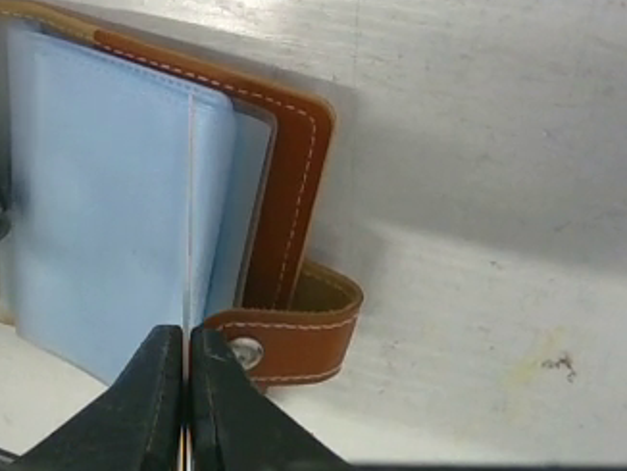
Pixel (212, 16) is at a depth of 16.3cm.
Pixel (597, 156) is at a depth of 15.9cm.
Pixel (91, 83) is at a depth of 16.6cm.
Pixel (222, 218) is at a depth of 17.3cm.
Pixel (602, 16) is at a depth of 14.6cm.
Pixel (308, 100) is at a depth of 16.1cm.
